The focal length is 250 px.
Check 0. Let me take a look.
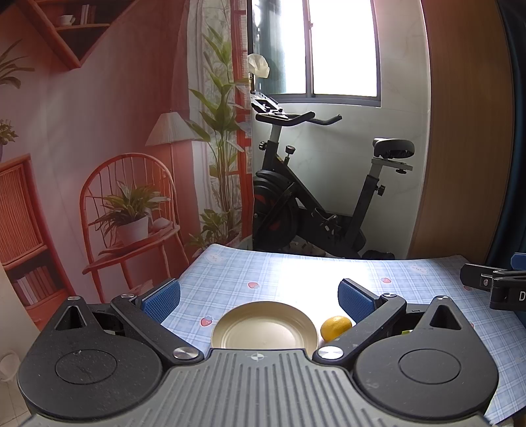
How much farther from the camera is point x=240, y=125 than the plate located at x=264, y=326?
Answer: Approximately 69.1 centimetres.
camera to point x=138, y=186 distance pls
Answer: Approximately 80.7 centimetres.
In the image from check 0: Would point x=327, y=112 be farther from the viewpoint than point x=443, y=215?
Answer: Yep.
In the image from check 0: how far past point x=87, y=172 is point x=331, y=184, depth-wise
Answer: Approximately 84.7 centimetres.
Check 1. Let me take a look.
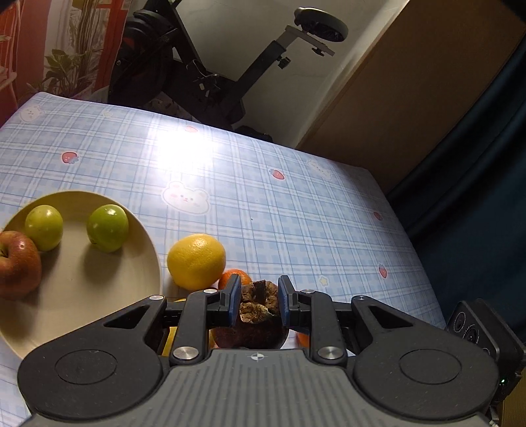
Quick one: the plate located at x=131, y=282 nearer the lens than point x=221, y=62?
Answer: Yep.
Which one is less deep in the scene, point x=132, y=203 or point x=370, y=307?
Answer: Point x=370, y=307.
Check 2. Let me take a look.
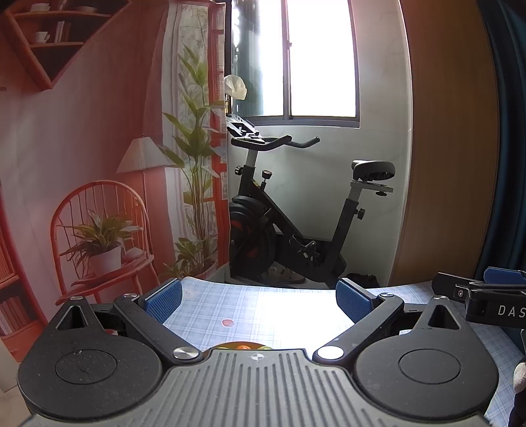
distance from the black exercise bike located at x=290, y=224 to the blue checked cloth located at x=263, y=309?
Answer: Approximately 72.5 centimetres.
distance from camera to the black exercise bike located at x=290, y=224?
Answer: Approximately 126.0 centimetres.
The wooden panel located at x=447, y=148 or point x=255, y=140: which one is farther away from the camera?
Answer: Point x=255, y=140.
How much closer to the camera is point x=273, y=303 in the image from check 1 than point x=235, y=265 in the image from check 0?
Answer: 52.6 centimetres.
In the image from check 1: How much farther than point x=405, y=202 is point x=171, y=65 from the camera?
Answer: Approximately 19.8 centimetres.
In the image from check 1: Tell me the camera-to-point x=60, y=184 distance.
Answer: Approximately 23.3 centimetres.
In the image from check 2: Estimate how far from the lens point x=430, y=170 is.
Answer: Approximately 59.7 centimetres.
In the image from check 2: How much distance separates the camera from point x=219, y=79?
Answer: Approximately 105.8 centimetres.
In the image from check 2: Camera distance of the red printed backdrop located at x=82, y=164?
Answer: Approximately 61.5 centimetres.
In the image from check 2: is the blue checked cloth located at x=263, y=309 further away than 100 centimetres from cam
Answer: Nope.
